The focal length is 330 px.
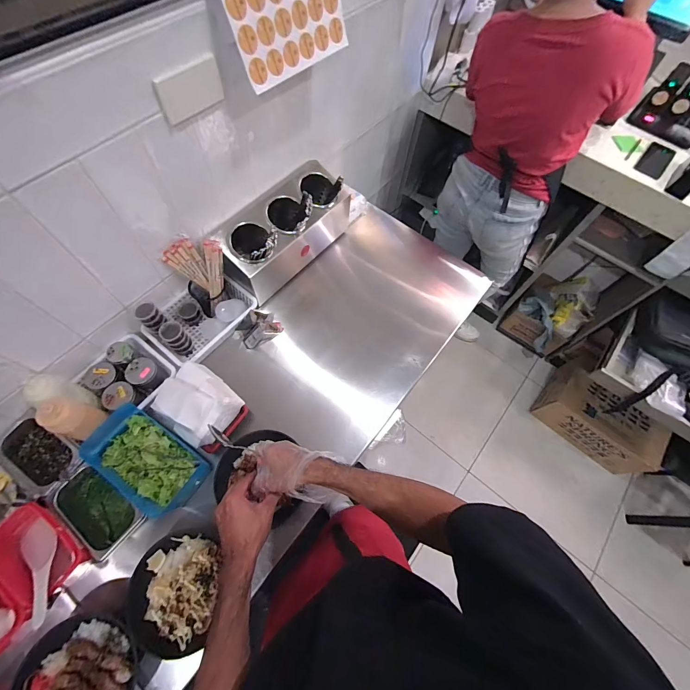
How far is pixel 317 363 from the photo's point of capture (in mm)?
882

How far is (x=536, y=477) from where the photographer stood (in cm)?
159.4

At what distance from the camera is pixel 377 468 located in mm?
1580

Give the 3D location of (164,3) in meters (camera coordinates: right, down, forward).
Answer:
(-0.261, -0.493, 0.473)

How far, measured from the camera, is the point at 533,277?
1513 mm

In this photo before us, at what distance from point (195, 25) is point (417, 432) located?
153.5 centimetres

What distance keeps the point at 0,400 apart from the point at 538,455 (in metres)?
1.927

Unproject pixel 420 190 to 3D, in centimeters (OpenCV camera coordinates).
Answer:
(35.9, -73.3, 157.7)

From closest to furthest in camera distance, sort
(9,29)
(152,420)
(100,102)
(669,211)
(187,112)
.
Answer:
(9,29)
(100,102)
(187,112)
(152,420)
(669,211)

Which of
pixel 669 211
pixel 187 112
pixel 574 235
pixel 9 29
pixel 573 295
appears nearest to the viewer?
pixel 9 29

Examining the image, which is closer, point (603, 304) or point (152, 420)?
point (152, 420)

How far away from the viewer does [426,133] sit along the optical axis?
1377 millimetres

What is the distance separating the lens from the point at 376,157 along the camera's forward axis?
1.241m

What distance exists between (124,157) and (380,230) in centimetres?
86.3

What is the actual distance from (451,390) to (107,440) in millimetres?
1380

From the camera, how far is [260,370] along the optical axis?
84.2 cm

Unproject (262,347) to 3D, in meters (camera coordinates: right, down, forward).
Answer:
(-0.219, 0.008, 0.867)

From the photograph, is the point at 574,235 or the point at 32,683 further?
the point at 574,235

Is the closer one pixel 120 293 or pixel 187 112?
pixel 187 112

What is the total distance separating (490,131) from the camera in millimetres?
941

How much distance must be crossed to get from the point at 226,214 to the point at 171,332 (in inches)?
12.65

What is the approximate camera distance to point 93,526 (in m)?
0.648

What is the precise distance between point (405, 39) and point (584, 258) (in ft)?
4.074
